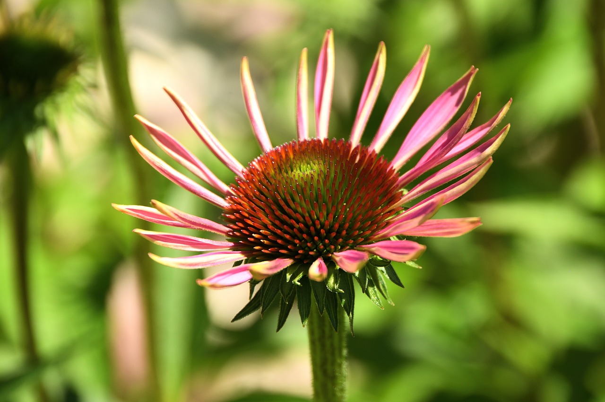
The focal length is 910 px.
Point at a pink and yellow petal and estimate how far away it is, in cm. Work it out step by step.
Location: (395, 250)
Endpoints: (358, 248), (426, 249)
Span in the image = √((426 − 358)² + (249 − 248)²) = 68 px
True span ≈ 1.1 cm
Distance from the camera = focal length × true span / span in the image = 910 × 1.1 / 68 = 14.7 cm
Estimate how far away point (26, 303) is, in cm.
22.3
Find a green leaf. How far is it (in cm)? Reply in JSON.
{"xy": [348, 298], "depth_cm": 14.8}
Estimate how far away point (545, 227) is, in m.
0.24
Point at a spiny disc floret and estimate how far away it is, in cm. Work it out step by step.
Location: (311, 200)
Endpoints: (225, 220), (395, 181)
Span in the image = √((395 − 225)² + (220 − 181)²) = 174 px
True span ≈ 3.2 cm
Distance from the camera = focal length × true span / span in the image = 910 × 3.2 / 174 = 16.7 cm
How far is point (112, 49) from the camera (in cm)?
19.9
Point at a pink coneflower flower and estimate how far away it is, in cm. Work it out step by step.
Location: (323, 193)
Endpoints: (147, 239), (505, 135)
Span in the image = √((505 − 147)² + (239 − 135)²) = 373 px
True span ≈ 6.7 cm
Distance from the camera = focal length × true span / span in the image = 910 × 6.7 / 373 = 16.3 cm
